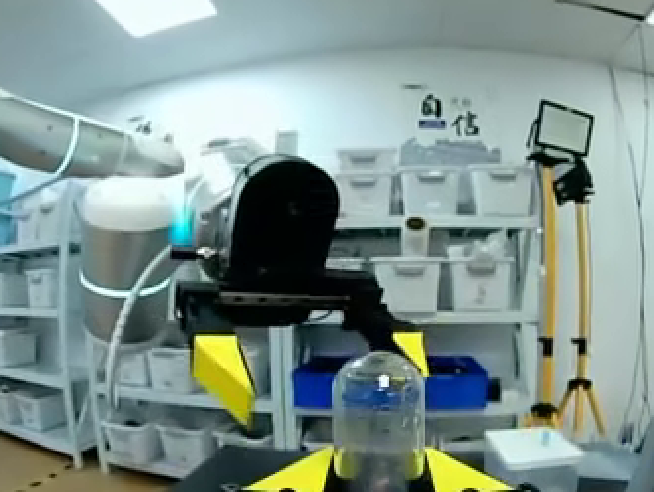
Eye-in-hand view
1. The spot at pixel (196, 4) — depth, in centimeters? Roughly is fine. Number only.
200
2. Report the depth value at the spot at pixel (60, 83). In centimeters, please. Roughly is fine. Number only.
265
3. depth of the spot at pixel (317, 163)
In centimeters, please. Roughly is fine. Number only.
249
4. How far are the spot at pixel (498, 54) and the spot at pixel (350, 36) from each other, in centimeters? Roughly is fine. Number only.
96
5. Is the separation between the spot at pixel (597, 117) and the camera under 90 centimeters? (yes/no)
no
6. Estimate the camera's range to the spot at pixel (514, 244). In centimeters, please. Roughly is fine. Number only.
201
